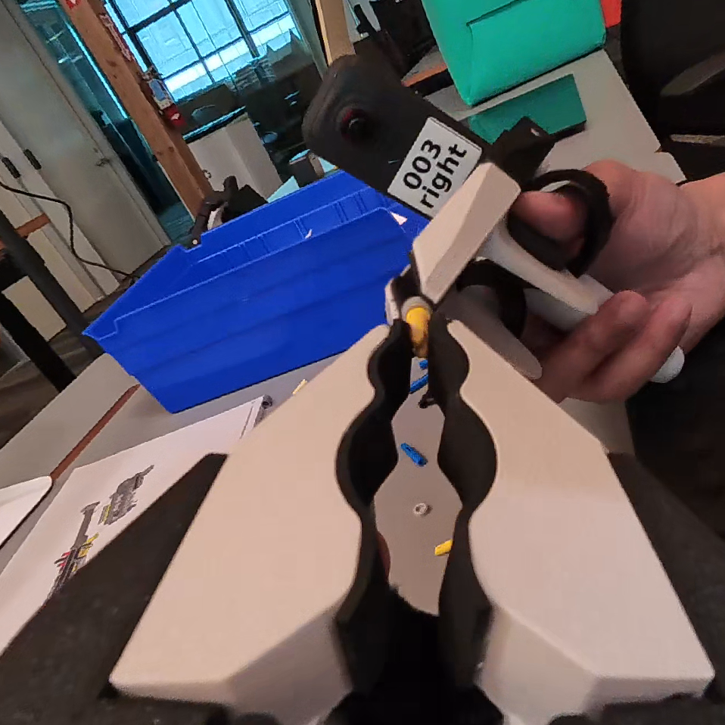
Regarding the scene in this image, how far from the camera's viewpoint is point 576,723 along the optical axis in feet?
0.184

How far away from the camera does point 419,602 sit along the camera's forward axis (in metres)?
0.261

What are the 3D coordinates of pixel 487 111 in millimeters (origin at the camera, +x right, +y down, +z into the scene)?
(239, -459, 1135)

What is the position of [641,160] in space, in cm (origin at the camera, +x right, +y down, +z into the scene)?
(27.5, -19.6, 58.3)

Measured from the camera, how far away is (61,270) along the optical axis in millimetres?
5085

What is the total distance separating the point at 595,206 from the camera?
0.679 ft

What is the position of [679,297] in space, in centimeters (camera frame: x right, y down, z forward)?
(14.1, -2.9, 25.7)

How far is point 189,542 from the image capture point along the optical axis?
0.268ft

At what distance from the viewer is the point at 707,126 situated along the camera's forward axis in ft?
3.664

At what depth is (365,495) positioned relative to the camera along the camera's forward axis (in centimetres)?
10.6

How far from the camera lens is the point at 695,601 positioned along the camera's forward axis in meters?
0.068

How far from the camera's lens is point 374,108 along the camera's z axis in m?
0.278
